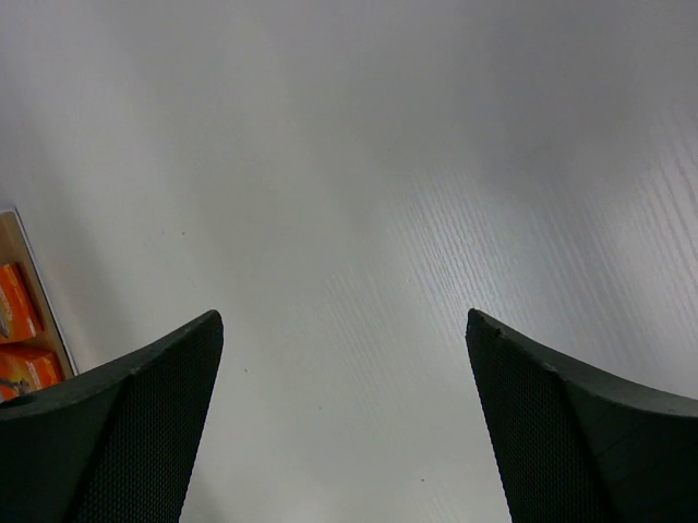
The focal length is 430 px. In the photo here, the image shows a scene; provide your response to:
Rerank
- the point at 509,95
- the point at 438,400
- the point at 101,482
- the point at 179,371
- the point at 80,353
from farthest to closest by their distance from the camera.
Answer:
the point at 80,353 → the point at 438,400 → the point at 509,95 → the point at 179,371 → the point at 101,482

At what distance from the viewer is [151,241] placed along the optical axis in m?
0.41

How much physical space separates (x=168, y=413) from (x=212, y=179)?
0.27 m

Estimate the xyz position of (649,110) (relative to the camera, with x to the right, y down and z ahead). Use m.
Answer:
(0.137, -0.069, 0.191)

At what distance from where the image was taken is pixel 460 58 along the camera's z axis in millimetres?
226

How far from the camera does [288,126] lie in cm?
29.4

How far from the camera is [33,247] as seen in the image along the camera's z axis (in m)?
0.55

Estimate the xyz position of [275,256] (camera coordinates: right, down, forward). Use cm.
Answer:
(-5.6, -0.5, 33.2)

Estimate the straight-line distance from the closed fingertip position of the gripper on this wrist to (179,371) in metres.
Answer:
0.06

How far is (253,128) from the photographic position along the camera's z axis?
310 millimetres

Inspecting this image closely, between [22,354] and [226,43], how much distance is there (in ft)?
1.76

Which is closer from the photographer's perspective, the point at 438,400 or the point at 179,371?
the point at 179,371

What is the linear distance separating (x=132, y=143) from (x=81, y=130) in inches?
3.28

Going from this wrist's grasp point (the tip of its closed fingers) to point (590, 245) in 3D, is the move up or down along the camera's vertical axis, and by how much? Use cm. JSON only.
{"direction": "up", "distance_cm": 2.9}

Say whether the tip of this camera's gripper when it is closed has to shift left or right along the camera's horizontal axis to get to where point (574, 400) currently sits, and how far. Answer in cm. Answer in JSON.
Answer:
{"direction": "right", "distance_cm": 4.4}

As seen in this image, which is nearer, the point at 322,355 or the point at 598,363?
the point at 598,363

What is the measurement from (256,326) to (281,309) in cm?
3.6

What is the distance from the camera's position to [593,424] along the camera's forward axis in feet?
0.24

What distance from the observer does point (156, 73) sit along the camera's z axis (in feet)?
1.14

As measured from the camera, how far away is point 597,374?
0.295ft

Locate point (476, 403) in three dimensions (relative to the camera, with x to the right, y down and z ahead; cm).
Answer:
(8.4, 9.2, 27.6)

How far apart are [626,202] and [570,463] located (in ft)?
0.56

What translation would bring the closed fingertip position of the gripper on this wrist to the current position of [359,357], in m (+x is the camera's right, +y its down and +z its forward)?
(0.011, 0.050, 0.167)

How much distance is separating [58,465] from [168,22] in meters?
0.35

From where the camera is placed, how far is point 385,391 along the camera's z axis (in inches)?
12.29

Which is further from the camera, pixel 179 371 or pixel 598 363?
pixel 598 363

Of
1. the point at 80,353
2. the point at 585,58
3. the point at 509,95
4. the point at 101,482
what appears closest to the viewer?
the point at 101,482
